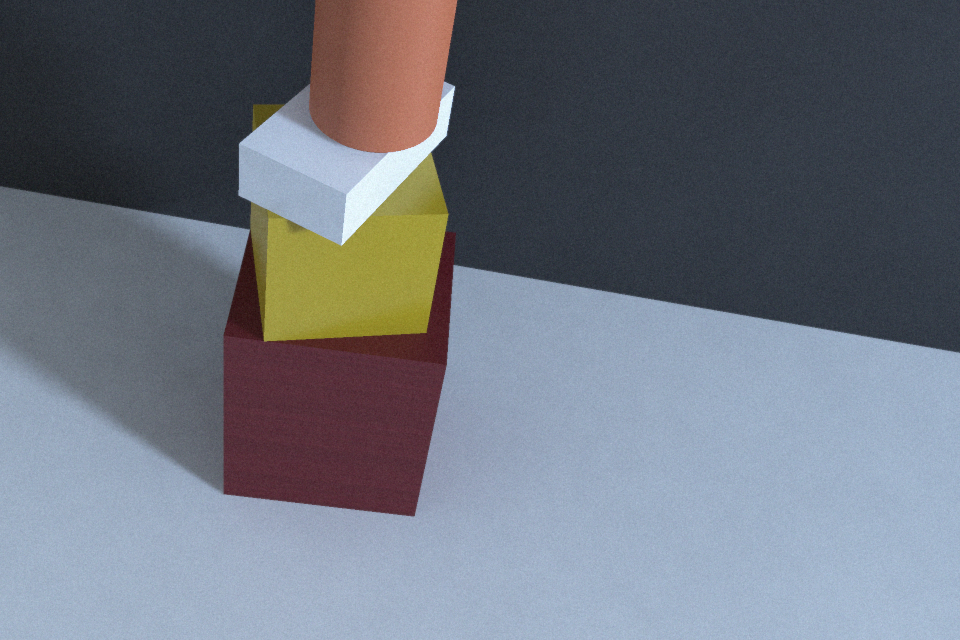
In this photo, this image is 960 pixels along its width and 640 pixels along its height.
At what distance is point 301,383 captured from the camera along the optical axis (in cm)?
36.7

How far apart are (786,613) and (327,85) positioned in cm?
25.2

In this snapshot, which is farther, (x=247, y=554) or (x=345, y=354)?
(x=247, y=554)

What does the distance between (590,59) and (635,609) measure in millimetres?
200

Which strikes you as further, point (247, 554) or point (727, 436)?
point (727, 436)

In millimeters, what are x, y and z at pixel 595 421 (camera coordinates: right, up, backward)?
(46, -41, -464)

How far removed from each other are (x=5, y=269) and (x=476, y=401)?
7.79 inches

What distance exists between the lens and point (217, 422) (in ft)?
1.425

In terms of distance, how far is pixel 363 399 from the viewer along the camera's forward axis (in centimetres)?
37.2

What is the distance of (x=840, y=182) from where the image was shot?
462mm

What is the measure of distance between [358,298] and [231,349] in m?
0.044

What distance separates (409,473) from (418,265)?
9.0 cm

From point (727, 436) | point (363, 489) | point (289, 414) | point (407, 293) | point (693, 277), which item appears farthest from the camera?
point (693, 277)

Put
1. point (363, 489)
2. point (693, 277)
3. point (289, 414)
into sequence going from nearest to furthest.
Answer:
point (289, 414) → point (363, 489) → point (693, 277)

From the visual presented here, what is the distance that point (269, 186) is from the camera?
313 mm

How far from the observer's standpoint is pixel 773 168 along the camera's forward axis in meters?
0.460

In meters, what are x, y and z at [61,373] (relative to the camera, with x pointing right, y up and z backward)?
(-0.158, -0.020, -0.438)

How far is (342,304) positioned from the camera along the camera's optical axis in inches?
13.72

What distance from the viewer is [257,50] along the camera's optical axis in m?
0.440

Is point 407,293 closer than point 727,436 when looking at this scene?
Yes

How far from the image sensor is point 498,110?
451mm

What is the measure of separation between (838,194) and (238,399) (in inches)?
9.94

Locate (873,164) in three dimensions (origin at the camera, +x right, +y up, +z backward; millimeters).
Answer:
(154, 61, -454)
